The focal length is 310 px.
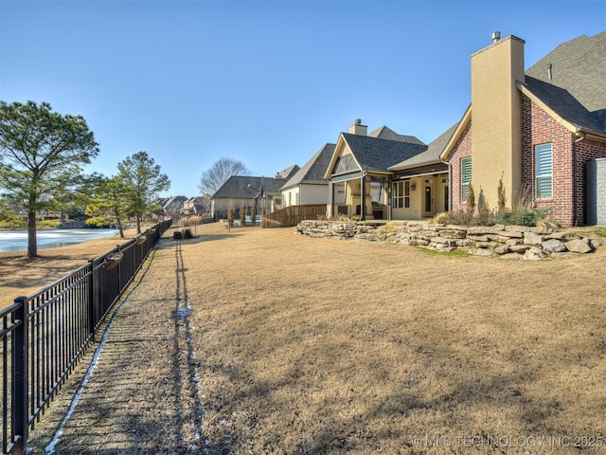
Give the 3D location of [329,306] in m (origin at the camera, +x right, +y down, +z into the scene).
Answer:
(0.43, 1.27, 5.06)

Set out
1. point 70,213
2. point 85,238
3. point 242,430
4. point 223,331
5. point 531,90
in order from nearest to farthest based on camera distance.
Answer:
1. point 242,430
2. point 223,331
3. point 531,90
4. point 70,213
5. point 85,238

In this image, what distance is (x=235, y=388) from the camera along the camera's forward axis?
2.93m

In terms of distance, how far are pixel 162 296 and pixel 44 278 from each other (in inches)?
358

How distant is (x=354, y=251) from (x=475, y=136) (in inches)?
240

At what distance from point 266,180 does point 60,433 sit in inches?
1660

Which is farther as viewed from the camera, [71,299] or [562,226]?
[562,226]

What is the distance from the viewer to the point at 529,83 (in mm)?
10570

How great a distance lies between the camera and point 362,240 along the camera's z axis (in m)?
13.4

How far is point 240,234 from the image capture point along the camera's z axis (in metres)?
21.2

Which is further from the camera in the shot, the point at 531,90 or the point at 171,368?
the point at 531,90

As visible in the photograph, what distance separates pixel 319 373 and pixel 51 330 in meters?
2.65

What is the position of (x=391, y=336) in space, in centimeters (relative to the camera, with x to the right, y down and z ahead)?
(108, 133, 383)

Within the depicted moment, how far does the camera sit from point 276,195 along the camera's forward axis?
36.8 meters

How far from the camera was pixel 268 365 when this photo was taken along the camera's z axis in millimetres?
3318

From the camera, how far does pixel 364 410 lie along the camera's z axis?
8.35 ft

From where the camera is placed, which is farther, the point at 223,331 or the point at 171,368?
the point at 223,331

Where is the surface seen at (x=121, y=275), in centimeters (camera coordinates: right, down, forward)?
(-382, 101, 662)

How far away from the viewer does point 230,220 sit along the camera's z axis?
27.6 m

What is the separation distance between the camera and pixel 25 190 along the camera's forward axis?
17078 millimetres

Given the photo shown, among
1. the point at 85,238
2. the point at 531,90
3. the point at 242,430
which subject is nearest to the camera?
the point at 242,430

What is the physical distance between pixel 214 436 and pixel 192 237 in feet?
67.2

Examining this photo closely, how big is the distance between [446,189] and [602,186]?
7.76 meters
